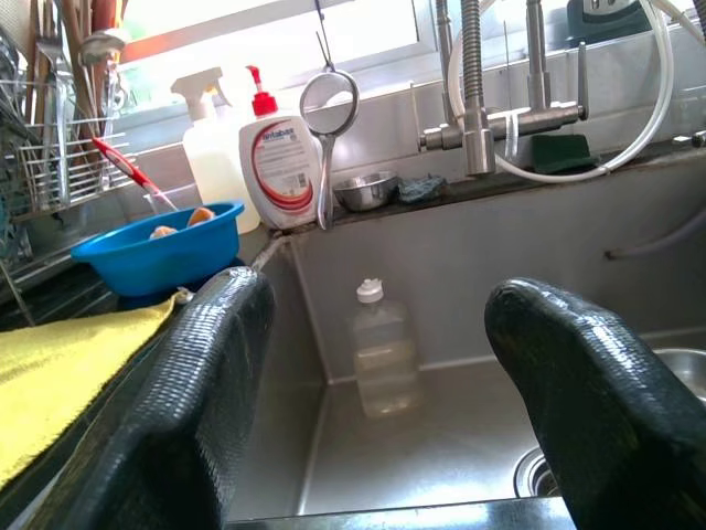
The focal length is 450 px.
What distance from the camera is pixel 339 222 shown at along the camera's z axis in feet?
1.752

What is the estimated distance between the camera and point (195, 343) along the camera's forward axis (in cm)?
6.4

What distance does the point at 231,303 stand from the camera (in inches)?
3.05

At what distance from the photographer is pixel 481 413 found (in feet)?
1.646

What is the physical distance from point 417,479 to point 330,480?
0.091m

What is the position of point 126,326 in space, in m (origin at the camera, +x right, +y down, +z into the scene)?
(-0.175, 0.050, 0.332)

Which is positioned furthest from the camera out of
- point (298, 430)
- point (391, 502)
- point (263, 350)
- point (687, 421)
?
point (298, 430)

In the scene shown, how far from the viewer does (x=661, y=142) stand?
0.512m

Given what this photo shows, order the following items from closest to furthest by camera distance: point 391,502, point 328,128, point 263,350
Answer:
point 263,350 < point 391,502 < point 328,128

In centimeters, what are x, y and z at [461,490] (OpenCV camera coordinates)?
(9.9, 21.9, 41.7)

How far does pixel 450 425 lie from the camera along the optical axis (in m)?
0.497

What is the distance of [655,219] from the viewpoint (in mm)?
503

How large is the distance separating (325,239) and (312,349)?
14.3cm

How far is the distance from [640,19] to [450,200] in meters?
0.304

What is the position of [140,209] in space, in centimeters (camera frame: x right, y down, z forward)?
(-30.1, -7.2, 60.9)

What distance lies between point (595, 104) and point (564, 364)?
0.542 metres

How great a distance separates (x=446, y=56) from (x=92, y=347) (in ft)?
1.438

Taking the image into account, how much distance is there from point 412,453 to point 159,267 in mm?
320

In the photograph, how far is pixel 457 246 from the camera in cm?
53.4

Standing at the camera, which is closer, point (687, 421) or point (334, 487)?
point (687, 421)

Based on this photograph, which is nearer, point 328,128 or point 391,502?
point 391,502

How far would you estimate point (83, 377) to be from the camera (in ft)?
0.870

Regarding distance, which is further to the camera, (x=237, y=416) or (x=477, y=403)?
(x=477, y=403)
